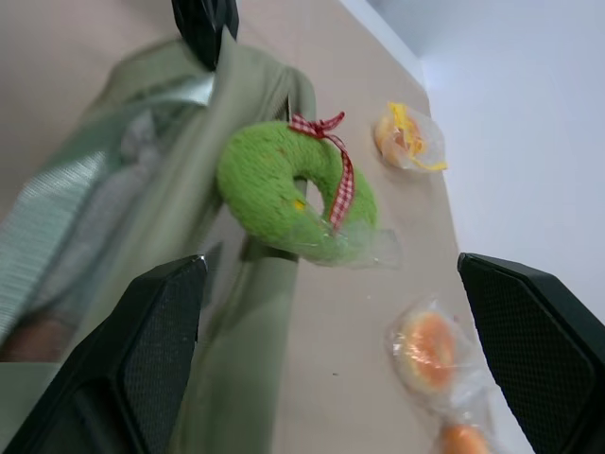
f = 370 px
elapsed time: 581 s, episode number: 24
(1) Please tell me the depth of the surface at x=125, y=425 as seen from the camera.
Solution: 0.06 m
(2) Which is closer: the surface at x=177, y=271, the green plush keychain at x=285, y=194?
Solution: the surface at x=177, y=271
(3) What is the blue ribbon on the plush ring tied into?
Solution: The ribbon is tied into a bow, but it is red and white checked, not blue.
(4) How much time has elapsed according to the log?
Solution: 581 s
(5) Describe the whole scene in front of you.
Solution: A soft green ring with a ribbon sits at the edge of an open, greenish-grey fabric bag or case on a beige surface. Several orange-toned items in clear plastic wrapping lie on the surface to the right, with a pale area beyond them. The two dark fingers of the gripper show at the lower left and right.
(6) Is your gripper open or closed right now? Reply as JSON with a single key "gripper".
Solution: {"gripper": "open"}
